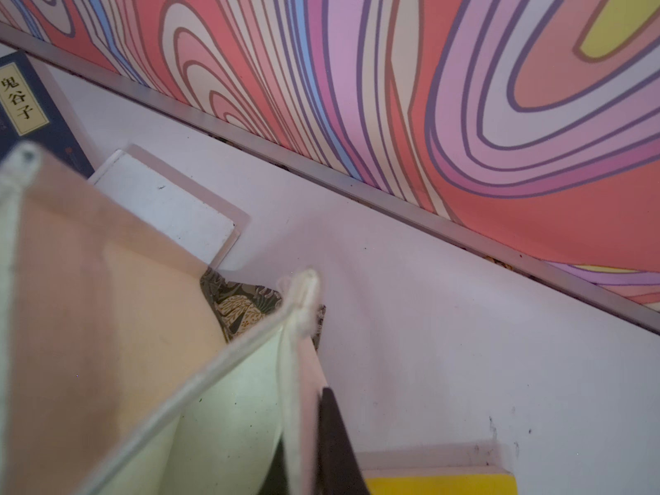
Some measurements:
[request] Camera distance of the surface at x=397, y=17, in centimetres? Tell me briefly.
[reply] Relative to the camera, the surface at x=397, y=17 sits at a depth of 20 cm.
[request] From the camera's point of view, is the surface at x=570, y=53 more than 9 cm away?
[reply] Yes
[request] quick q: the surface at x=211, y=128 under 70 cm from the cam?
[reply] Yes
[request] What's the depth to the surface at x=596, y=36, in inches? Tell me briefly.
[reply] Along the camera's viewing axis, the surface at x=596, y=36 is 7 in out.
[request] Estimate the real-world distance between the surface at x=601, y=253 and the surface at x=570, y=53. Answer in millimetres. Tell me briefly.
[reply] Measured in 3D, the distance from the surface at x=601, y=253 to the surface at x=570, y=53 is 219 mm.
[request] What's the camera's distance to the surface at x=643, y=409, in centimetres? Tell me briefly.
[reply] Looking through the camera, the surface at x=643, y=409 is about 30 cm away.
